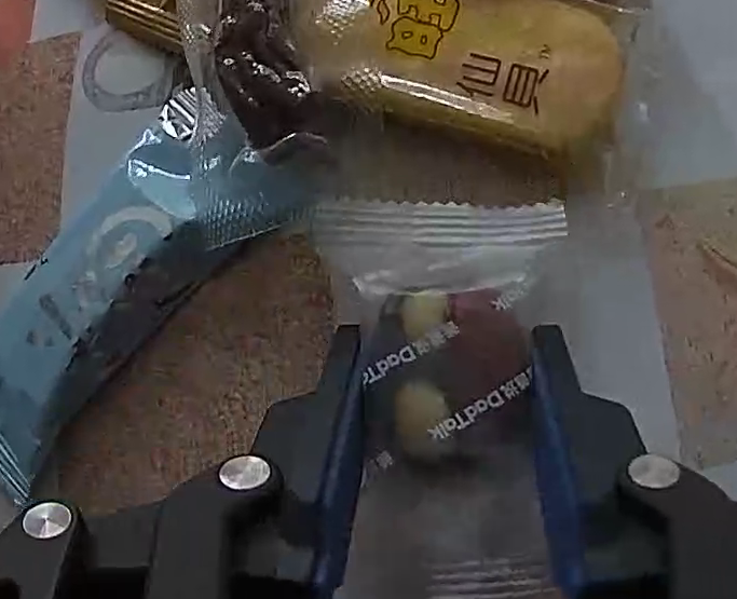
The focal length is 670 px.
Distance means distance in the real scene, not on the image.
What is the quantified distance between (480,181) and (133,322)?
0.255 ft

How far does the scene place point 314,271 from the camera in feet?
0.444

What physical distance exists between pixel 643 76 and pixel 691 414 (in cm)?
7.7

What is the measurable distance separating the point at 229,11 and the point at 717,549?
121mm

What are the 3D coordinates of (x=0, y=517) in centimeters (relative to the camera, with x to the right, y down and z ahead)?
(-8.5, 5.3, 13.1)

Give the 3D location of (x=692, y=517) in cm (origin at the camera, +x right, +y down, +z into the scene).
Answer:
(3.7, 2.8, 7.0)

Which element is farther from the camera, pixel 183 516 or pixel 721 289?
pixel 721 289

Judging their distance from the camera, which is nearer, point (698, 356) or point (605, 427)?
point (605, 427)

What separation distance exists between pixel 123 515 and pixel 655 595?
0.222 feet

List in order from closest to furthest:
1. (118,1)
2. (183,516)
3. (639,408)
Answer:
(183,516), (639,408), (118,1)

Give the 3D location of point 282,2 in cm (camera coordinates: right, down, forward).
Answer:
(-1.8, -5.7, 12.0)

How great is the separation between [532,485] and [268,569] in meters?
0.063

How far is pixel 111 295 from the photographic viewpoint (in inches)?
4.91

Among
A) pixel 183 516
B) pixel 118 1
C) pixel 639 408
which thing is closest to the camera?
pixel 183 516

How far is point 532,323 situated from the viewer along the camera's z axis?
12.4cm

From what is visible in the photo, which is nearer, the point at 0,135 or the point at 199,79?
the point at 199,79

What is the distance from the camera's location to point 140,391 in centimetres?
13.4

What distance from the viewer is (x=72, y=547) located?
73 mm

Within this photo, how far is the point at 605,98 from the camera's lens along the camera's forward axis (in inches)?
4.87

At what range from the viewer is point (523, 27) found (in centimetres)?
12.6

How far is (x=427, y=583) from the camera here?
0.395ft

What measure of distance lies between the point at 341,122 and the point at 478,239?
0.118ft

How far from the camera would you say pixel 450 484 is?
12.2cm
